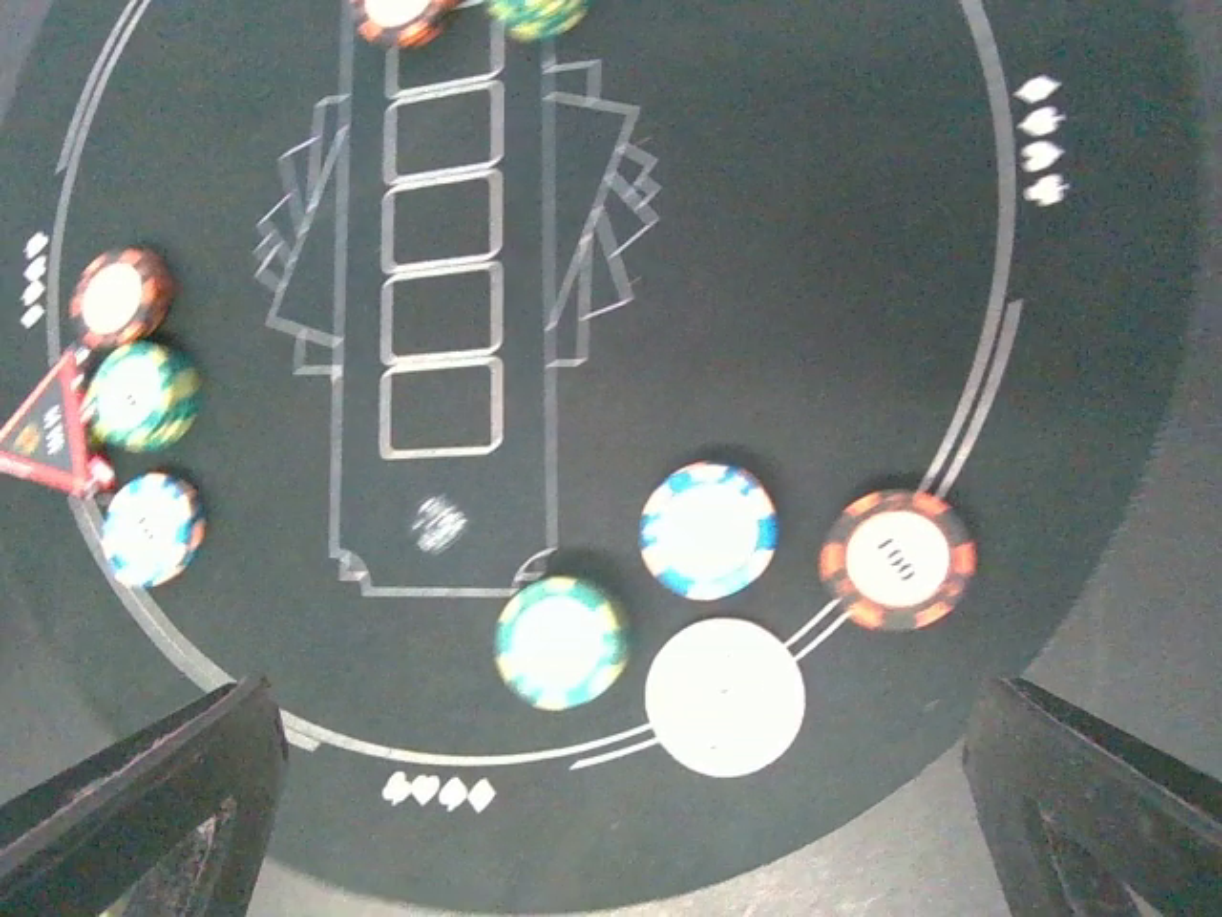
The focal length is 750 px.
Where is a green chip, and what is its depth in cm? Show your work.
Pixel: (560, 642)
Opposite edges: (512, 692), (608, 596)
Size in pixels = sqrt((608 - 512)^2 + (692 - 596)^2) = 136 px
Physical size: about 4.3 cm
Depth = focal length * physical size / size in pixels = 750 * 4.3 / 136 = 23.7 cm
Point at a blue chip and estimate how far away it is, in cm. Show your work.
Pixel: (709, 532)
Opposite edges: (659, 581), (757, 482)
Size in pixels = sqrt((757 - 659)^2 + (581 - 482)^2) = 139 px
Physical size: about 4.3 cm
Depth = focal length * physical size / size in pixels = 750 * 4.3 / 139 = 23.2 cm
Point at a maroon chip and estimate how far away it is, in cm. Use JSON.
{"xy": [894, 558], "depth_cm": 21.5}
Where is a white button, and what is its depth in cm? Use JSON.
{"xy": [724, 698], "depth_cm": 23.2}
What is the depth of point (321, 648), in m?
0.276
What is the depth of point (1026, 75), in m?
0.230
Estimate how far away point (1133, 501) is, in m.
0.212
